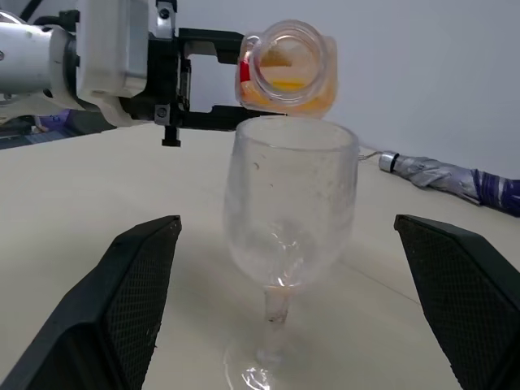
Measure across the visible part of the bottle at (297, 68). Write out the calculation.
Physical size ≈ 5.6 cm
Edge pixels: (238, 59), (336, 75)
Size in pixels = √((336 - 238)² + (75 - 59)²) = 99 px
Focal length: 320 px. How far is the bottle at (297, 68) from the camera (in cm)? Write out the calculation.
Depth = focal length · physical size / size in pixels = 320 · 5.6 / 99 = 18.1 cm
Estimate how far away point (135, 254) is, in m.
0.07
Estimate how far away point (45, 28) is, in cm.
19.8
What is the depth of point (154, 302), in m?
0.08
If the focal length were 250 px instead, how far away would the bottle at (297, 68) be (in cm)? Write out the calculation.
Depth = focal length · physical size / size in pixels = 250 · 5.6 / 99 = 14.1 cm
